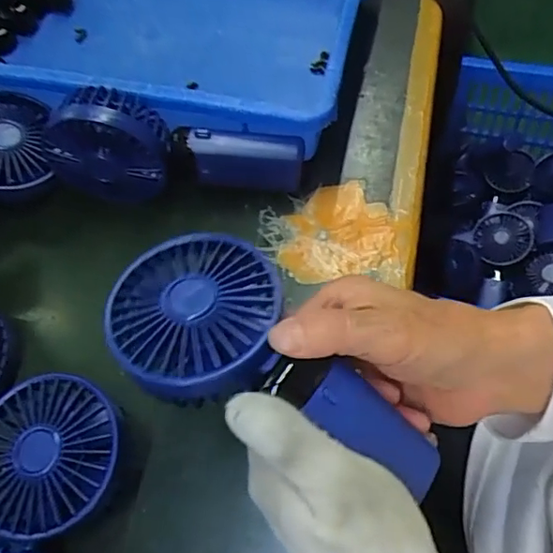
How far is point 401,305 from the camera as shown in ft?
0.877

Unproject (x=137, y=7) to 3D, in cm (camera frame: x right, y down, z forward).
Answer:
(-13.4, -25.8, 53.2)

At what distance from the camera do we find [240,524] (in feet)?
1.018

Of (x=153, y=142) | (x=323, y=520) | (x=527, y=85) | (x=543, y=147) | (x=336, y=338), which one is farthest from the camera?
(x=543, y=147)

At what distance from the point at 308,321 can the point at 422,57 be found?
326 millimetres

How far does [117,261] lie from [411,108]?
26.6 cm

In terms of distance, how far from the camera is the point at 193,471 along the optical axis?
326mm

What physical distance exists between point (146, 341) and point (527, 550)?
277 millimetres

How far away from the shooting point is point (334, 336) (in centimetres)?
25.0

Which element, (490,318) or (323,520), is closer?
(323,520)

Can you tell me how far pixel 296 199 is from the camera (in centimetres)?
41.5

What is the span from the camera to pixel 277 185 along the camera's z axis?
410mm

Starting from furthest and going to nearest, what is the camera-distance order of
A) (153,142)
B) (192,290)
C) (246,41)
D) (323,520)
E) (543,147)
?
(543,147) > (246,41) > (153,142) > (192,290) > (323,520)

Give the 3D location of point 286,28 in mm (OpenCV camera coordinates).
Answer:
(9, -225, 503)

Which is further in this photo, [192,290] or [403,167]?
[403,167]

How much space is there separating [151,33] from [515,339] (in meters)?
0.417

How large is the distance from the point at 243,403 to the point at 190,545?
0.413 feet

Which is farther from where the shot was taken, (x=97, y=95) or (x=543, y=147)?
(x=543, y=147)

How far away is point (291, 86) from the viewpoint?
1.581ft

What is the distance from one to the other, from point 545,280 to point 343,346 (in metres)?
0.652

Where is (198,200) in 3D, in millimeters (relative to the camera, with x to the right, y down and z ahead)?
(-60, -59, 424)

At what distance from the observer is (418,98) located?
1.483 feet

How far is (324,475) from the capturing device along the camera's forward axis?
224 mm
